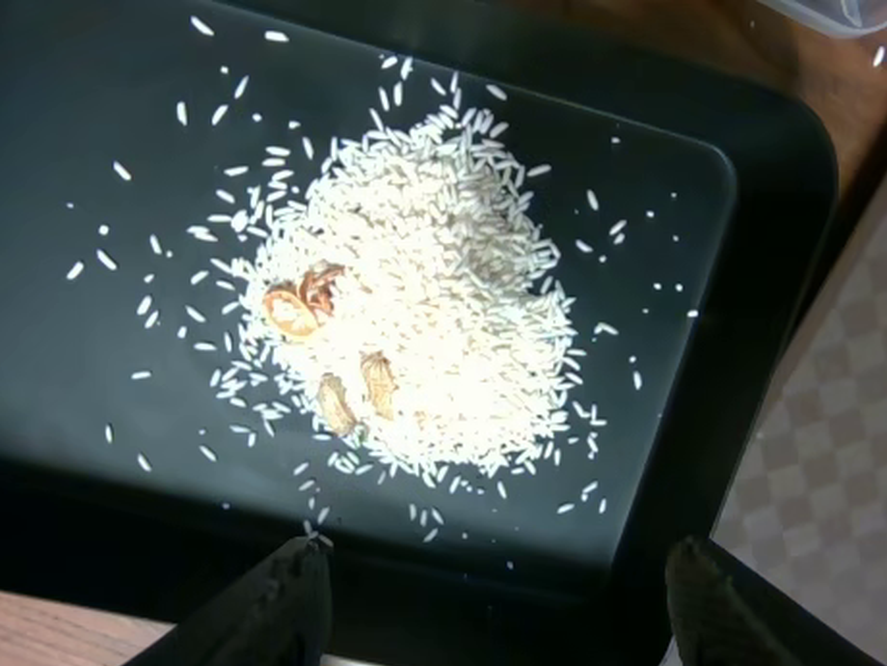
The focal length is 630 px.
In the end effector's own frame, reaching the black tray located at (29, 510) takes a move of 15.4 cm left, 6.7 cm down and 9.0 cm forward.
